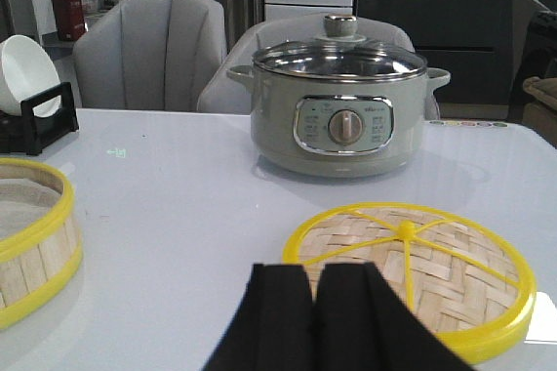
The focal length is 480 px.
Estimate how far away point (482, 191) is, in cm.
61.9
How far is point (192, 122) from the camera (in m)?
0.845
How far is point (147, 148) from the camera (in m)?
0.721
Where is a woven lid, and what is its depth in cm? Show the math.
Pixel: (420, 268)
Opposite edges: (308, 219), (531, 319)
Size in the image = √((531 − 308)² + (319 − 219)²) = 244 px
True size ≈ 21.9 cm
Depth = focal length × true size / size in the image = 480 × 21.9 / 244 = 43.1 cm
